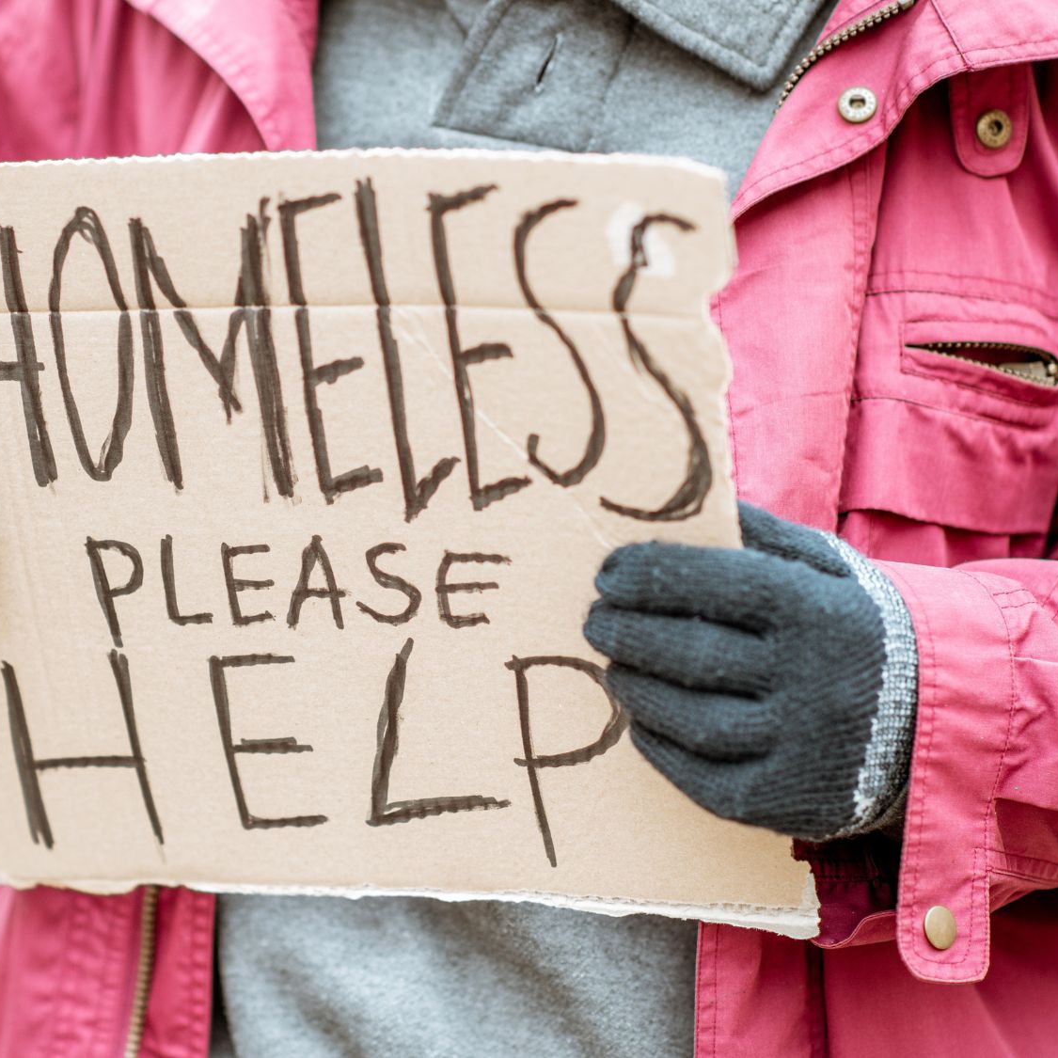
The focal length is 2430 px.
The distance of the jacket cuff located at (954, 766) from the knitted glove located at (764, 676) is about 3 inches.
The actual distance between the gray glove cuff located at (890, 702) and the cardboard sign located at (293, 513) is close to 9 inches.
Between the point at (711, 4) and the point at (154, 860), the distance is 16 inches.
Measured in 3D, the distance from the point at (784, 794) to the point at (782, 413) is 6 inches.
